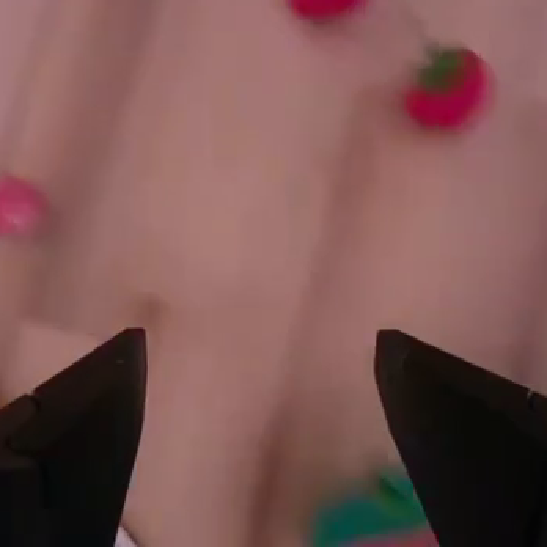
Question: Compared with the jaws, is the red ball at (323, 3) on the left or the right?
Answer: right

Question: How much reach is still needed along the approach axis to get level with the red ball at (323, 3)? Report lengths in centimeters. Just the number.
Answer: 18.3

